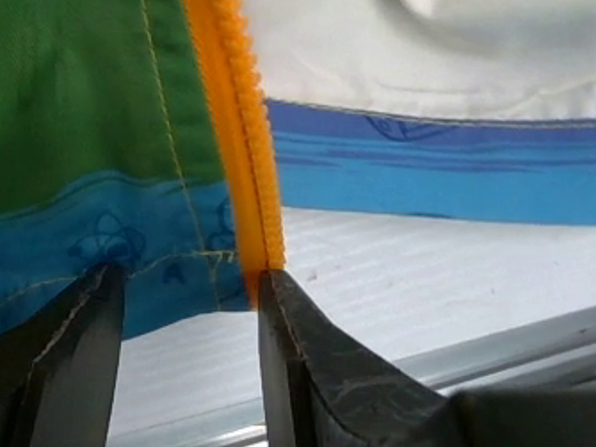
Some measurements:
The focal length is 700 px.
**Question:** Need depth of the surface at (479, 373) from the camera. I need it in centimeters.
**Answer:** 22.4 cm

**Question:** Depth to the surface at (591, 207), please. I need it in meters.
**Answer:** 0.197 m

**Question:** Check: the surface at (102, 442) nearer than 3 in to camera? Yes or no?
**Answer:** no

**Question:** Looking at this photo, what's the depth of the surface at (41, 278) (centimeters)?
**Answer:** 14.4 cm

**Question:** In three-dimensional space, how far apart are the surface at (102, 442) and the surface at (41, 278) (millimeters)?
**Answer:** 37 mm

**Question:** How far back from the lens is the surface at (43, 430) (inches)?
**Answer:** 3.4 in

